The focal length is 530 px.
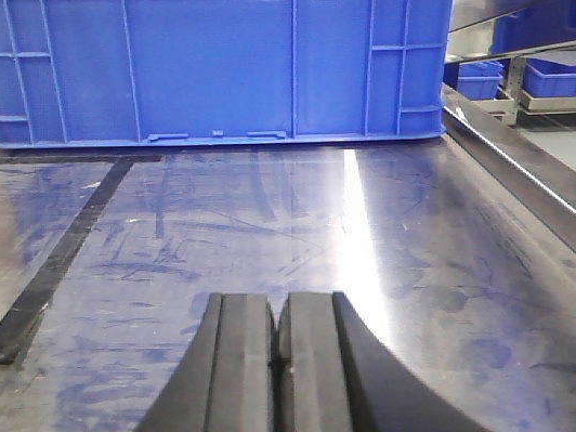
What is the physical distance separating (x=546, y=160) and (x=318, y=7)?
21.4cm

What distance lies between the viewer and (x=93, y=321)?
260mm

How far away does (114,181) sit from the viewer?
416 mm

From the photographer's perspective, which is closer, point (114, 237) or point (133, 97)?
point (114, 237)

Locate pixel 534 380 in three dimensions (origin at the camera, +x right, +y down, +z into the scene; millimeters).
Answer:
(100, 67, 225)

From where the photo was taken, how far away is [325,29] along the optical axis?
444 millimetres

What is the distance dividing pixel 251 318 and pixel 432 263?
0.23 meters

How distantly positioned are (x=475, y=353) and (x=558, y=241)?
0.415 ft

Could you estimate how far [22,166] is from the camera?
17.64 inches

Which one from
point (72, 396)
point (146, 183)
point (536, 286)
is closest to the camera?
point (72, 396)

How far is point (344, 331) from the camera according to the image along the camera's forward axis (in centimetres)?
9.7

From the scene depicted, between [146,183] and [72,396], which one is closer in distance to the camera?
[72,396]

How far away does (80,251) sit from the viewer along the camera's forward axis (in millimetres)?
320

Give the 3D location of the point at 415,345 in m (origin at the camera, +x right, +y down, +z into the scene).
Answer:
(0.057, 0.058, 0.243)

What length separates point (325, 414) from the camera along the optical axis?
78mm

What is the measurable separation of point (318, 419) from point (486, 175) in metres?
0.38

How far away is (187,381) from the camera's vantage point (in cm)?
8.4

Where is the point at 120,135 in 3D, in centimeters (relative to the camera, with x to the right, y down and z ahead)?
(-15.1, -7.3, 47.6)

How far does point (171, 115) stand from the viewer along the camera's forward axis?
0.47 meters

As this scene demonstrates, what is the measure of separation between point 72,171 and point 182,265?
186 millimetres

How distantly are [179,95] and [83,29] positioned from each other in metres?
0.09

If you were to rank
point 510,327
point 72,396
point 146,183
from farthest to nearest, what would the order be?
point 146,183, point 510,327, point 72,396

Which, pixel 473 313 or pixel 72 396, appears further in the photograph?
pixel 473 313
